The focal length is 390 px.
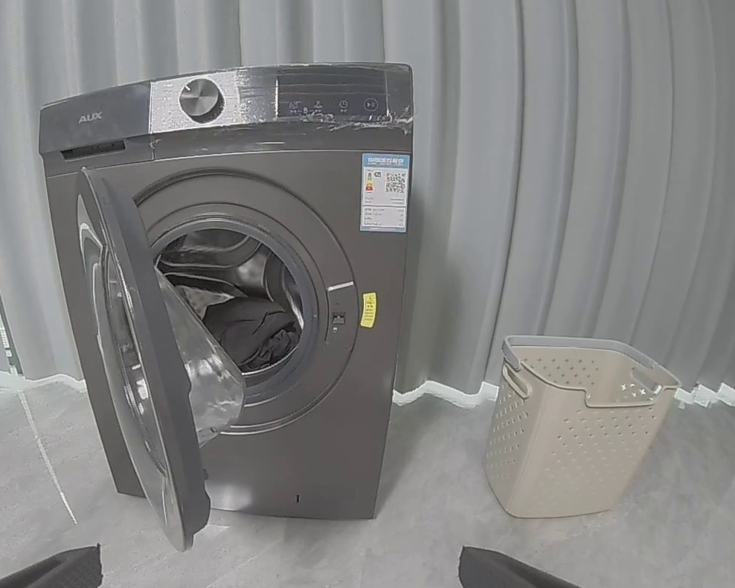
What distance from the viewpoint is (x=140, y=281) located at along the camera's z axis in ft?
0.799

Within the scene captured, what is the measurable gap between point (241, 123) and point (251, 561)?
2.495 ft

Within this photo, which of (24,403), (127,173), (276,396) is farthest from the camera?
(24,403)

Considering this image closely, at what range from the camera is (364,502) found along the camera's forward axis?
0.718m

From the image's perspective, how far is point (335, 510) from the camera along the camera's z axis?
720mm

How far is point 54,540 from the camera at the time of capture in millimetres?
521

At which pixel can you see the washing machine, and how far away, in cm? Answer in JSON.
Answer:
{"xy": [344, 441], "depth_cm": 67.1}

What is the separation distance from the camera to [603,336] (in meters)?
1.328

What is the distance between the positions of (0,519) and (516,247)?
1.600 meters

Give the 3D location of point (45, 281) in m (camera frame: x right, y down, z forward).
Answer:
(-1.091, -0.084, 1.039)

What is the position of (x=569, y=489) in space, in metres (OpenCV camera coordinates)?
(0.468, 0.406, 0.766)

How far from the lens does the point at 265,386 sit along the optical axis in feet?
2.085

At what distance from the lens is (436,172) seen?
1.118m

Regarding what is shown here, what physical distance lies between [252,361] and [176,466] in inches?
19.32

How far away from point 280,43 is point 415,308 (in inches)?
33.14

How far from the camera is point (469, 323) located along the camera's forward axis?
1.278m

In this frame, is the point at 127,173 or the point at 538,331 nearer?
the point at 127,173

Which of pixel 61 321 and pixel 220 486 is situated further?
pixel 61 321
